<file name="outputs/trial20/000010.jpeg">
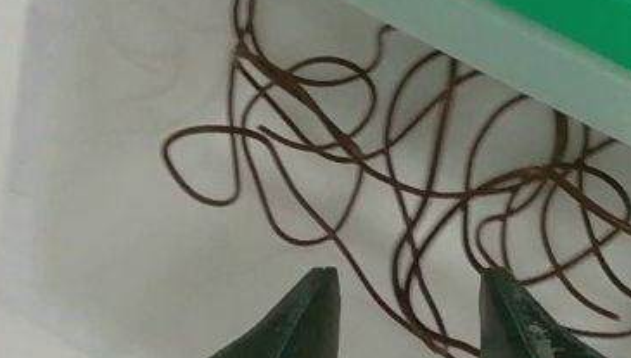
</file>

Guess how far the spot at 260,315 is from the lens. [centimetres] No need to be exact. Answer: 11
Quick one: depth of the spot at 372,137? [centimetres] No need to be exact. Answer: 22
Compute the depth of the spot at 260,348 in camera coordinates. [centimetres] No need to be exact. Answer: 11
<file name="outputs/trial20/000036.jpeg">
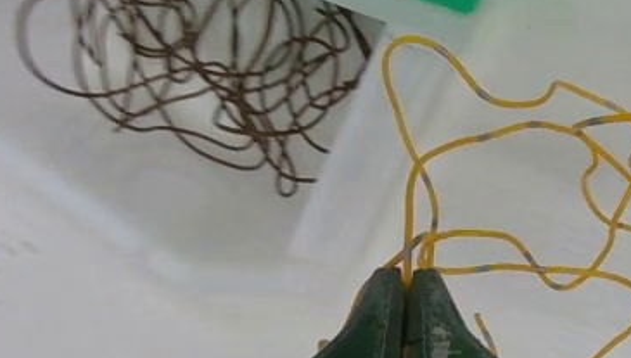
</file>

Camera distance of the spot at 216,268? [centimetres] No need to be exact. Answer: 27
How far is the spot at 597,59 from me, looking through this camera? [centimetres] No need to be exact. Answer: 26
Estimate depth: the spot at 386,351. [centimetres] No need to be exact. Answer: 10
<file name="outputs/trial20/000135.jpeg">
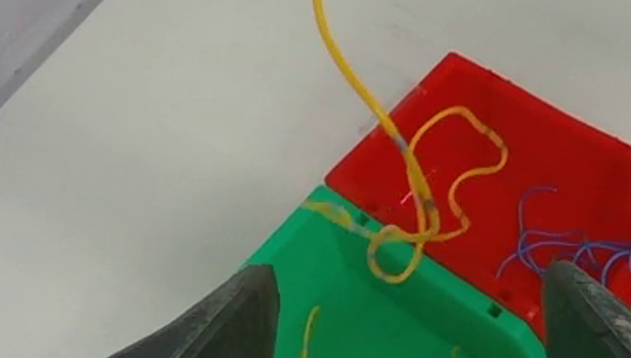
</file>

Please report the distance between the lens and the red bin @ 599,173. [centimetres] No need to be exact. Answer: 42
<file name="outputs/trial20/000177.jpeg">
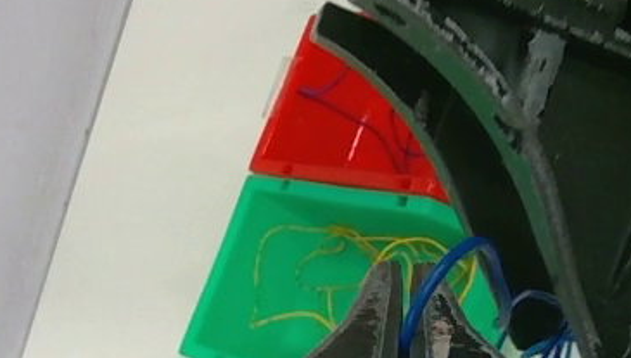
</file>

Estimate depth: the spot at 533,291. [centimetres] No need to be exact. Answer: 22
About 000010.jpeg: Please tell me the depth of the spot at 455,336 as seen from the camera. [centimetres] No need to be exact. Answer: 24
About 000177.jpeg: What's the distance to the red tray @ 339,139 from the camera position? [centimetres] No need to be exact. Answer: 54
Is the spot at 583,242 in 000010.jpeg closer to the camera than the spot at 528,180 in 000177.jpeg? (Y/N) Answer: N
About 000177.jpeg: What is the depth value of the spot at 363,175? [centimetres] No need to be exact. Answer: 43
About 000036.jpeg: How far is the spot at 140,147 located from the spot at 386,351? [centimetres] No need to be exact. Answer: 23
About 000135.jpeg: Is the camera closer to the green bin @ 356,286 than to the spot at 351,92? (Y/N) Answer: Y
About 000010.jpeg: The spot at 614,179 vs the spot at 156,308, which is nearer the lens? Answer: spot at 614,179
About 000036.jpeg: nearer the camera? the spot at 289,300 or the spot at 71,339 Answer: spot at 289,300
